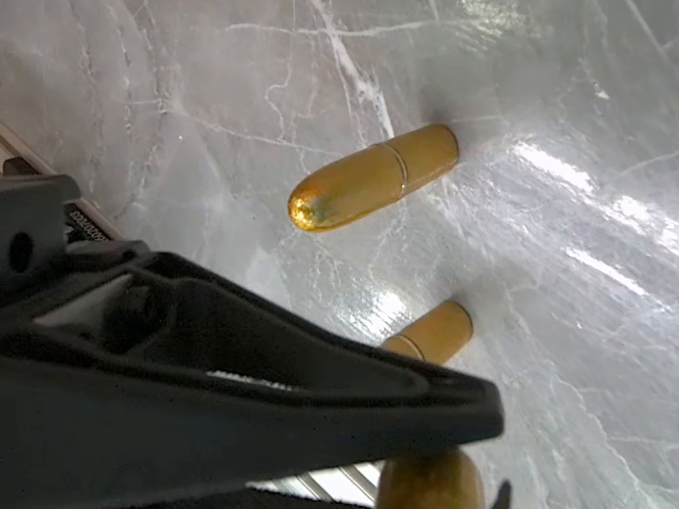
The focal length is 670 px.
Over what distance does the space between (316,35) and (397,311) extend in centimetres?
11.3

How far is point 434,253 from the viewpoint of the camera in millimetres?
265

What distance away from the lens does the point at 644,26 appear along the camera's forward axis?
0.181 meters

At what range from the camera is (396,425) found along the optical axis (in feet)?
0.345

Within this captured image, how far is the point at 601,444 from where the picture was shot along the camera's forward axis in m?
0.240

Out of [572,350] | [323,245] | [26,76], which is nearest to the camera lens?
[572,350]

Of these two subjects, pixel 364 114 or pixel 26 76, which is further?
pixel 26 76

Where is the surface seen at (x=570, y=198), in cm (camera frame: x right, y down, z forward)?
(7.8, -1.8, 21.6)

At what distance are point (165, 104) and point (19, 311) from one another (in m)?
0.253

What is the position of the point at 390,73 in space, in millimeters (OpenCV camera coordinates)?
(20, -65, 250)

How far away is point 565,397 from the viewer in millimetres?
244

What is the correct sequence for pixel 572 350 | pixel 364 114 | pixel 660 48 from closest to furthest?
pixel 660 48 < pixel 572 350 < pixel 364 114

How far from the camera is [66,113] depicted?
42.9 cm

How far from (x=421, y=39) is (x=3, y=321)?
168 mm

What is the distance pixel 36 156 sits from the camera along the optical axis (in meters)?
0.475

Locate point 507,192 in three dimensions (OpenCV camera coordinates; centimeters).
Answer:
(6.0, -2.1, 23.2)

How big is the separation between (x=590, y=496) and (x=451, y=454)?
169 mm

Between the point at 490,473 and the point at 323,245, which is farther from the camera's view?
the point at 323,245

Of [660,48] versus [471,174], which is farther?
[471,174]

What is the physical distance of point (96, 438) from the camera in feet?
0.318

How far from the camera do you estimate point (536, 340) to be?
0.802ft

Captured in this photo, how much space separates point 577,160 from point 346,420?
14.1cm
